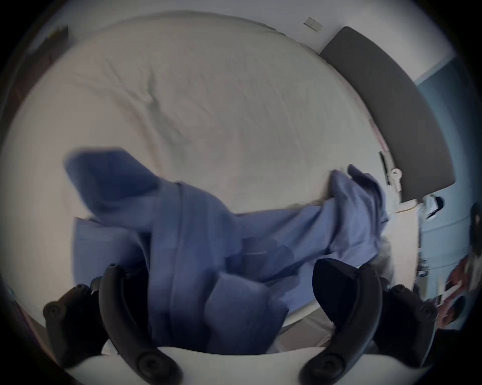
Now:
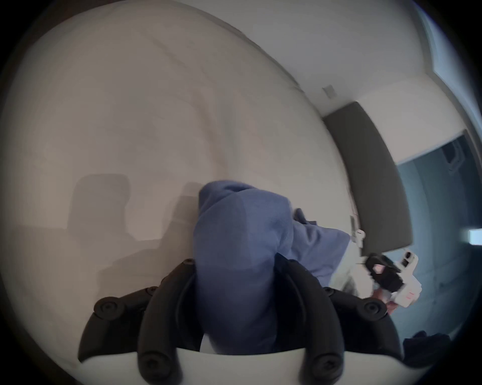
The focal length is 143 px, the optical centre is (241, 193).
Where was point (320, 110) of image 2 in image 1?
[312, 46]
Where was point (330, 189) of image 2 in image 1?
[326, 116]
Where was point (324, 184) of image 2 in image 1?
[309, 110]
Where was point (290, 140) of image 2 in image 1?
[214, 71]
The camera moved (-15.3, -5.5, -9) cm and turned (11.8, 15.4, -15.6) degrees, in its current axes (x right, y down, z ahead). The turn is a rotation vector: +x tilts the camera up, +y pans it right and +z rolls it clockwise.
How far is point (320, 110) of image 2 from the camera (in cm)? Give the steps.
In image 1: (312, 46)
Lens distortion: too large to triangulate
Depth ≈ 127.6 cm
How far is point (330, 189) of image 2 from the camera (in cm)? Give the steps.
In image 1: (326, 116)
Lens distortion: too large to triangulate
Depth ≈ 42.2 cm
